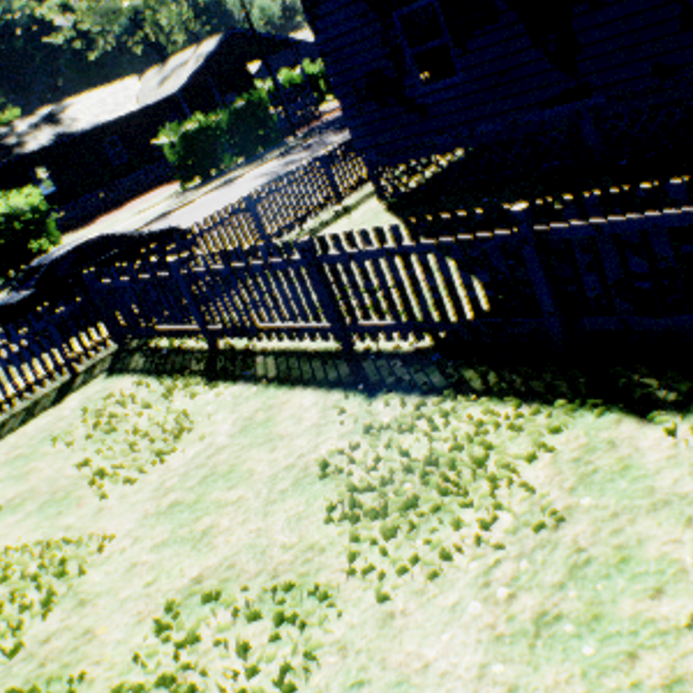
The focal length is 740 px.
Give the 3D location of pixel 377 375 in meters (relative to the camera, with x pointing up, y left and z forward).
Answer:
(-0.29, -0.32, 8.24)

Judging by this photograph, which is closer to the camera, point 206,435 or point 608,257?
point 608,257

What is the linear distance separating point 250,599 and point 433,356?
3.40m

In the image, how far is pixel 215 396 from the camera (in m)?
9.38

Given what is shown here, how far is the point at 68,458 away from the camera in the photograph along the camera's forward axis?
9391 millimetres

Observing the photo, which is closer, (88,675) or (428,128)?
(88,675)

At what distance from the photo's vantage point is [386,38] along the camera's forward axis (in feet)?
45.1

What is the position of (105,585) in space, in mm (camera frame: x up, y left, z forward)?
(-2035, 2099, 6486)

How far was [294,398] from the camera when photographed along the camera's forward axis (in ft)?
27.9

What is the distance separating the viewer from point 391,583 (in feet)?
17.2

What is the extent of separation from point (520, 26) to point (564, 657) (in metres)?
10.7

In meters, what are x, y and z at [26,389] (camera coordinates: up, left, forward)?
(-0.68, 5.36, 12.17)

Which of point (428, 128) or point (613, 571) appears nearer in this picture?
point (613, 571)

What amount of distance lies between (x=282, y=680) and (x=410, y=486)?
182 centimetres

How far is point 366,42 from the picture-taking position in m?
14.1

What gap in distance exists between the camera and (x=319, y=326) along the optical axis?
9374 mm

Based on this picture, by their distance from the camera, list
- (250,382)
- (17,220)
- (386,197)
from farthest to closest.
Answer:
(17,220) → (386,197) → (250,382)

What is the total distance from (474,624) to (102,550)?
387 cm

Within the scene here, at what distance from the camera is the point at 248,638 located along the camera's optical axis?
5251 mm

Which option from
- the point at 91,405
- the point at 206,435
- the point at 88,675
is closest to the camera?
the point at 88,675

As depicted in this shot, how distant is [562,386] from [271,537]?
2.83 metres

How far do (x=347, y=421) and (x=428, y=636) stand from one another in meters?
3.05

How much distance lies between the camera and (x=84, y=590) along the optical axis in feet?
21.5
